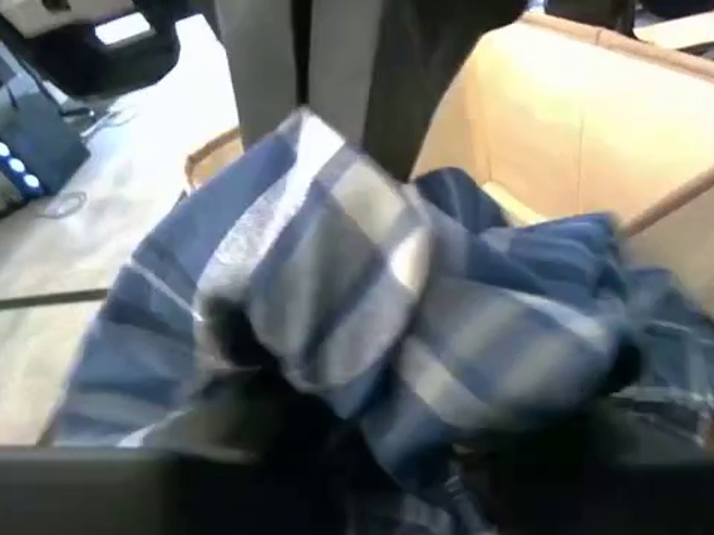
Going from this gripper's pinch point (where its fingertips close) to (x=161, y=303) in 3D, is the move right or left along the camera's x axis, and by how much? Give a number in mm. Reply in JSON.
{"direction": "left", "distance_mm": 42}

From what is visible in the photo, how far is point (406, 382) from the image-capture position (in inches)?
2.91

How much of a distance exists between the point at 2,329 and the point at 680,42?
2.609 metres

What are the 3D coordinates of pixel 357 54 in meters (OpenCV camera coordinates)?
(0.000, -0.030, 0.069)

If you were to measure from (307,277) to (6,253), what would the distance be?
10.522ft

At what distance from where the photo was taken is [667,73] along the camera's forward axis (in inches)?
12.85

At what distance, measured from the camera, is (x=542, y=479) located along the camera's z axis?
7.0 centimetres

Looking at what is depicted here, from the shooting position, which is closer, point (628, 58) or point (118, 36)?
point (118, 36)

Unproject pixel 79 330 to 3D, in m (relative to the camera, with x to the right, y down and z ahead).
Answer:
(-1.154, 0.263, 1.969)

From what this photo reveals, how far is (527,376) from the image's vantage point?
6.6 centimetres

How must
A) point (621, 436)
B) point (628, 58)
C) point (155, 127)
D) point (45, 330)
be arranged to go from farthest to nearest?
point (155, 127) > point (45, 330) > point (628, 58) > point (621, 436)

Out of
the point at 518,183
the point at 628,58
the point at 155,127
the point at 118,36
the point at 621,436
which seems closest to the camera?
the point at 621,436

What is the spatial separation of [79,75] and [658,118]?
0.358 m

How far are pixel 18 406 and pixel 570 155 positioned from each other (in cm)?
209.1

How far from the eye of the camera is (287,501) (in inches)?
2.80

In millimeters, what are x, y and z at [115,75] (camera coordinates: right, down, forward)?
(-73, -58, 143)

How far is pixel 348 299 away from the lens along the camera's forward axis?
0.073 metres

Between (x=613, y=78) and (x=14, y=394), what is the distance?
2214 millimetres

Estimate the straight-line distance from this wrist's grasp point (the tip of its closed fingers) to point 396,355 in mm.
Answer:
36

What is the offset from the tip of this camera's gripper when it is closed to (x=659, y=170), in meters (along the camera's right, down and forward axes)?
(0.212, -0.091, 0.242)

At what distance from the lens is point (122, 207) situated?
8.399ft

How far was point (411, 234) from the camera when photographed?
0.227 feet

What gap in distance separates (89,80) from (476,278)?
127 millimetres

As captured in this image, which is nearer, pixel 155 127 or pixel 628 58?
pixel 628 58

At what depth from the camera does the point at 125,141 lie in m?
3.114

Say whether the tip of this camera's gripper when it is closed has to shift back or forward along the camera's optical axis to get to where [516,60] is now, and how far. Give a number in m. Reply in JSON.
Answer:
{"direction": "forward", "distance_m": 0.323}

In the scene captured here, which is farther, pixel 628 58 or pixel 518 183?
pixel 518 183
